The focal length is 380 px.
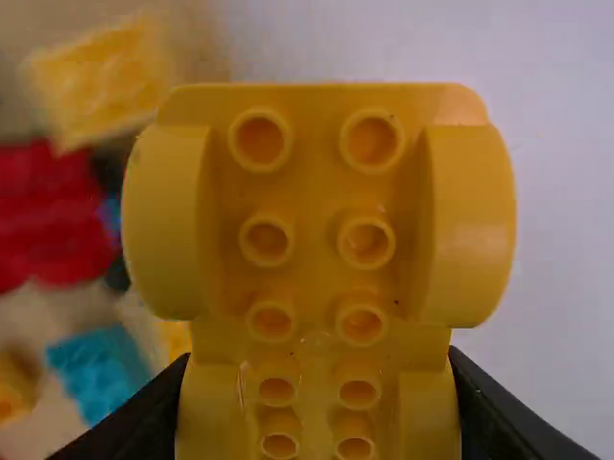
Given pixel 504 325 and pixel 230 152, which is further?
pixel 504 325

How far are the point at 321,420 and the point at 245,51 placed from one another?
0.134 meters

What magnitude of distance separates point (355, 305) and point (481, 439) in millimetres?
34

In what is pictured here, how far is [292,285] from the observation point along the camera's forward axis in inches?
2.71

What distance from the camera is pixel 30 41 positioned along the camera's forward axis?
0.486ft

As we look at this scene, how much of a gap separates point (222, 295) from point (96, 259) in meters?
0.112

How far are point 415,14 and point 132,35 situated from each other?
10.1cm

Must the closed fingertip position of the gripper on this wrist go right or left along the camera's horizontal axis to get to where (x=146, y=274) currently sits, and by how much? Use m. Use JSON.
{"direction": "left", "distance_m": 0.027}

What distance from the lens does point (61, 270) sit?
15.1 centimetres

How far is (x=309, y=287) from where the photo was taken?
0.226 ft

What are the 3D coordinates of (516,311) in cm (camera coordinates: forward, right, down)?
(17.6, 9.5, 3.7)

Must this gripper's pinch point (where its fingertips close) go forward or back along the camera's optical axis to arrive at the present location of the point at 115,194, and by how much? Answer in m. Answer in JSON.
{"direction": "forward", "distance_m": 0.049}

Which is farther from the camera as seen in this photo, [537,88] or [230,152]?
[537,88]

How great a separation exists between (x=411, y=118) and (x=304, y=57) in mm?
100

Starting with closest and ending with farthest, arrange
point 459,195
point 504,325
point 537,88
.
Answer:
1. point 459,195
2. point 537,88
3. point 504,325

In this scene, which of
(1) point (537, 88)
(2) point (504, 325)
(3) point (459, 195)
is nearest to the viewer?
(3) point (459, 195)

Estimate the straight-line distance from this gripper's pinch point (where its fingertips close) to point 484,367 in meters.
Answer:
0.130

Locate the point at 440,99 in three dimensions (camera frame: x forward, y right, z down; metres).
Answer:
(0.061, 0.021, -0.022)

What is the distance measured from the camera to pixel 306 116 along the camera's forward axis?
62 millimetres

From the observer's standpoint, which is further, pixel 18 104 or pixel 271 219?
pixel 18 104

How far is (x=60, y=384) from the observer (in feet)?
0.683

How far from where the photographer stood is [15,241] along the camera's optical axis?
152 mm

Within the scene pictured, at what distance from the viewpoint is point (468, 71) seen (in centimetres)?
14.4

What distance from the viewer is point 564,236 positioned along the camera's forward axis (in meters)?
0.163

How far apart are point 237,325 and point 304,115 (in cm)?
4.1

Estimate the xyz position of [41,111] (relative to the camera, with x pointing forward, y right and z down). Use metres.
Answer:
(0.157, -0.116, -0.052)

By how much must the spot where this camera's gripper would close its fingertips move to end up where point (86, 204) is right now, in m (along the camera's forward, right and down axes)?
(0.051, -0.090, -0.046)
